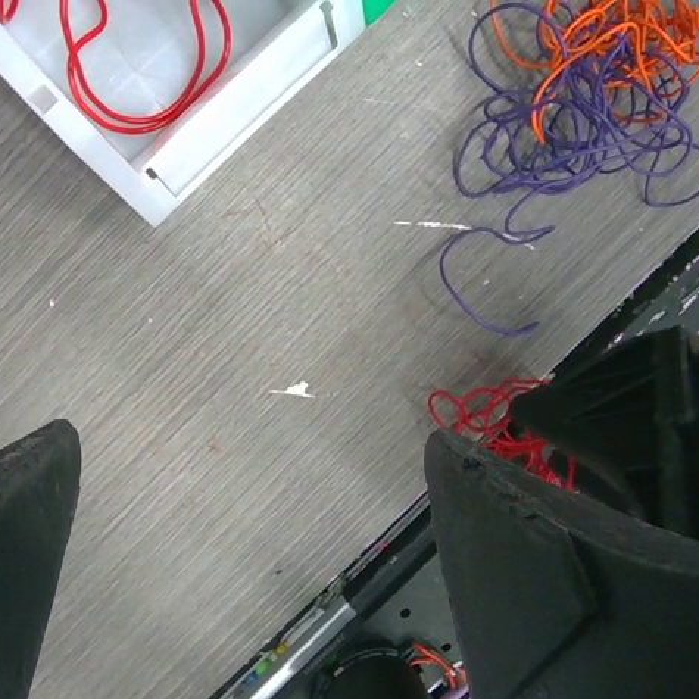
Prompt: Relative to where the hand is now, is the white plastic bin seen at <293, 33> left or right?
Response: right

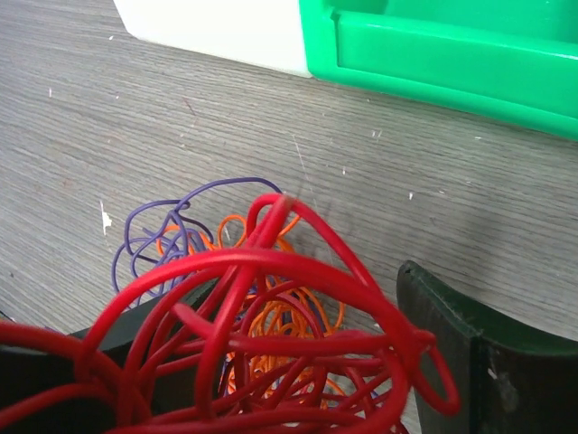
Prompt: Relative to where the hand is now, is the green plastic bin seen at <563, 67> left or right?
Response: right

